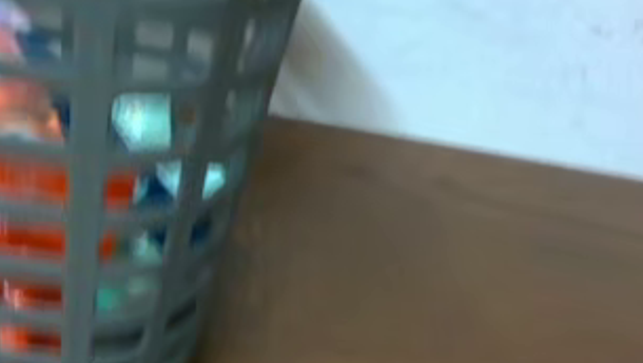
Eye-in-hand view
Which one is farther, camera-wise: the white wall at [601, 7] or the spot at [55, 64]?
the white wall at [601, 7]
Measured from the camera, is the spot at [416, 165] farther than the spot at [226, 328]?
yep
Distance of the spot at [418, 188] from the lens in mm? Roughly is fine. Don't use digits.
five hundred eighty millimetres
